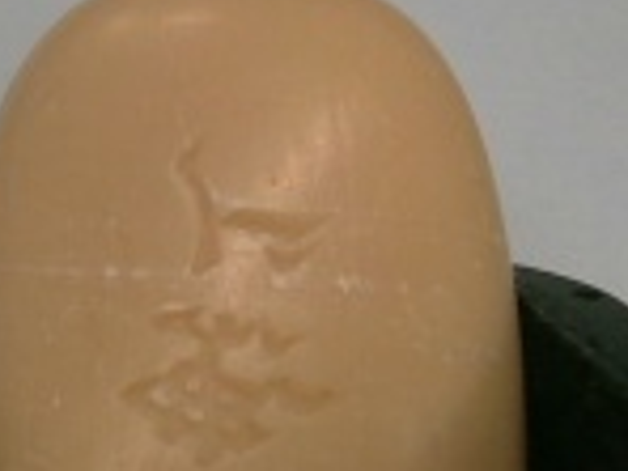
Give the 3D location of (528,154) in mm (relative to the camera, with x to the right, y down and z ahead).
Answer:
(44, -17, 212)

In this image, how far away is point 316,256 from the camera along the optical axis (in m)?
0.081

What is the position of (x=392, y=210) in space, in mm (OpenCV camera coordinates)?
(6, -2, 85)

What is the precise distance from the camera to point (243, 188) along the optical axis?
3.22 inches

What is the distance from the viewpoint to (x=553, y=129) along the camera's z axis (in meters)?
0.217

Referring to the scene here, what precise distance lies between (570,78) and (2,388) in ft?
0.581

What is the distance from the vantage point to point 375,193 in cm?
8.6

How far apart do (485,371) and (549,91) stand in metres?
0.148

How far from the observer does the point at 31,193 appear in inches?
3.25

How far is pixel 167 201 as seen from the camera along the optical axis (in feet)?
0.265

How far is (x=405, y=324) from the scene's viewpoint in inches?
3.21

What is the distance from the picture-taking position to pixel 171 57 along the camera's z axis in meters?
0.088

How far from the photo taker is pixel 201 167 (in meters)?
0.082

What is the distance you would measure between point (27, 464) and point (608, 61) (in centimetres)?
18.9

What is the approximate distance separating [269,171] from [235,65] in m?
0.012

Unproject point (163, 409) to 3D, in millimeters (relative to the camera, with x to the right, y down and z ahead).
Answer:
(-12, 14, 74)
